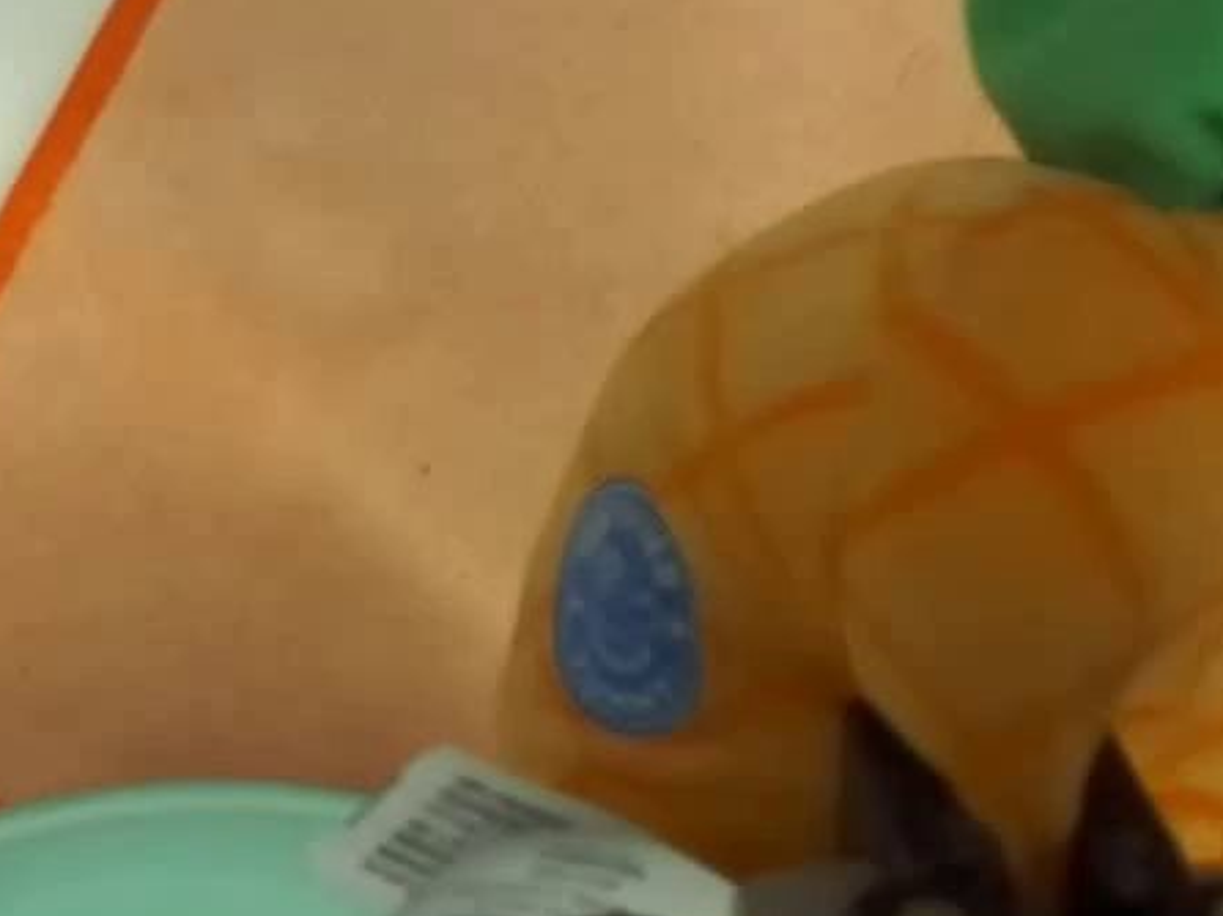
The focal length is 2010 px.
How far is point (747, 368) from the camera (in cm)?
16.7
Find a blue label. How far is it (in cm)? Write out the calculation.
Pixel: (626, 643)
Edge pixels: (627, 481), (627, 736)
Size in pixels = 736 - 481 = 255 px
Actual size ~ 2.2 cm
Distance from the camera = focal length * actual size / size in pixels = 2010 * 2.2 / 255 = 17.3 cm
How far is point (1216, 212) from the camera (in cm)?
16.3
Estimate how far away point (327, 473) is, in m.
0.32
